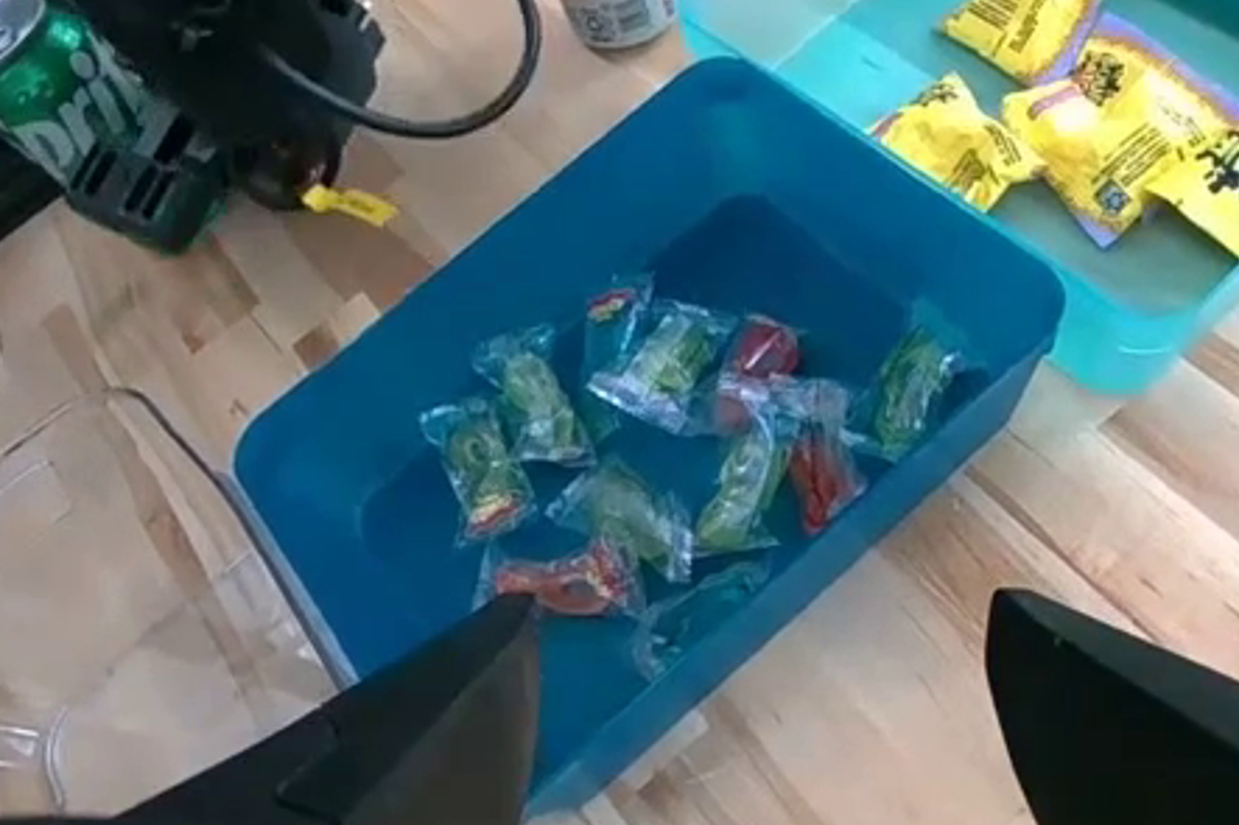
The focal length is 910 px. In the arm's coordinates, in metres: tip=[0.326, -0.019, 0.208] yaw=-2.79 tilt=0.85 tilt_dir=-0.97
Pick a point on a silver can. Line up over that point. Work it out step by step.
Silver can: pixel (622, 15)
Where the gripper would land: (902, 811)
Offset right in the picture ≈ -0.098 m
Offset up in the picture ≈ 0.372 m
Picture right, in the arm's axes = (cos(yaw), sin(yaw)) = (cos(-2.79), sin(-2.79)) = (-0.939, -0.344)
Picture up, in the arm's axes = (-sin(yaw), cos(yaw)) = (0.344, -0.939)
Move = offset right × picture right + offset up × picture up = -0.098 × (-0.939, -0.344) + 0.372 × (0.344, -0.939) = (0.220, -0.316) m
Goal = tip + move = (0.326, -0.019) + (0.220, -0.316) = (0.546, -0.335) m
Length of the move = √(0.220² + (-0.316)²) = 0.385 m
Lined up already (within 0.02 m)? 0.385 ≥ 0.02, so no
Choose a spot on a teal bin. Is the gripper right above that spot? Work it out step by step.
Teal bin: pixel (832, 26)
Where the gripper would land: (902, 811)
Offset right in the picture ≈ 0.003 m
Offset up in the picture ≈ 0.364 m
Picture right, in the arm's axes = (cos(yaw), sin(yaw)) = (cos(-2.79), sin(-2.79)) = (-0.939, -0.344)
Picture up, in the arm's axes = (-sin(yaw), cos(yaw)) = (0.344, -0.939)
Move = offset right × picture right + offset up × picture up = 0.003 × (-0.939, -0.344) + 0.364 × (0.344, -0.939) = (0.122, -0.343) m
Goal = tip + move = (0.326, -0.019) + (0.122, -0.343) = (0.448, -0.362) m
Length of the move = √(0.122² + (-0.343)²) = 0.364 m
Lined up (within 0.02 m)? 0.364 ≥ 0.02, so no
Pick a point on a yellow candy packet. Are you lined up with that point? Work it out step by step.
Yellow candy packet: pixel (938, 132)
Where the gripper would land: (902, 811)
Offset right in the picture ≈ 0.043 m
Offset up in the picture ≈ 0.268 m
Picture right, in the arm's axes = (cos(yaw), sin(yaw)) = (cos(-2.79), sin(-2.79)) = (-0.939, -0.344)
Picture up, in the arm's axes = (-sin(yaw), cos(yaw)) = (0.344, -0.939)
Move = offset right × picture right + offset up × picture up = 0.043 × (-0.939, -0.344) + 0.268 × (0.344, -0.939) = (0.052, -0.266) m
Goal = tip + move = (0.326, -0.019) + (0.052, -0.266) = (0.378, -0.285) m
Length of the move = √(0.052² + (-0.266)²) = 0.271 m
Lined up (within 0.02 m)? 0.271 ≥ 0.02, so no
